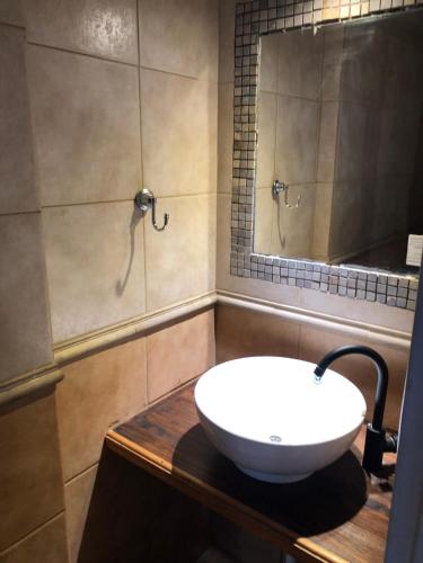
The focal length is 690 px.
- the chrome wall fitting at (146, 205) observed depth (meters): 1.71
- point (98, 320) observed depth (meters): 1.66
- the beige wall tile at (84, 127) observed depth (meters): 1.54
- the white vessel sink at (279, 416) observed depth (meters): 1.73
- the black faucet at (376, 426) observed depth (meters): 1.56
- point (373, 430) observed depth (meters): 1.56
